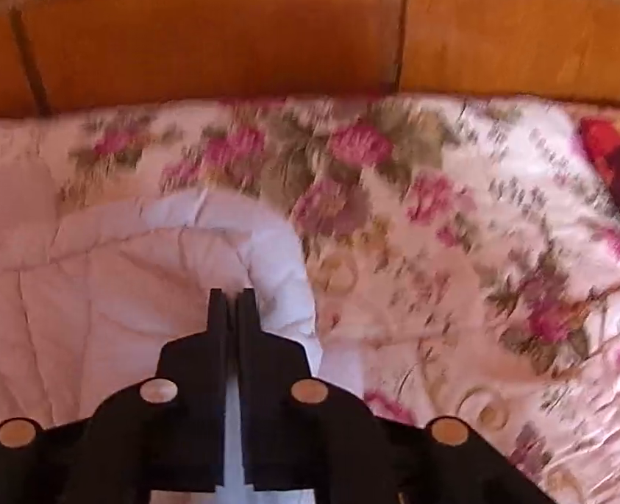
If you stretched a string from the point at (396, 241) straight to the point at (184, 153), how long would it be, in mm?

Straight line: 195 millimeters.

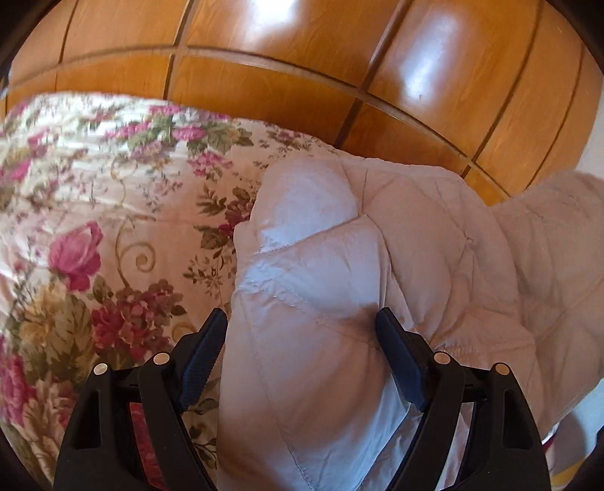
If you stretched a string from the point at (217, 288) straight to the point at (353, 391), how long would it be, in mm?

Straight line: 94 millimeters.

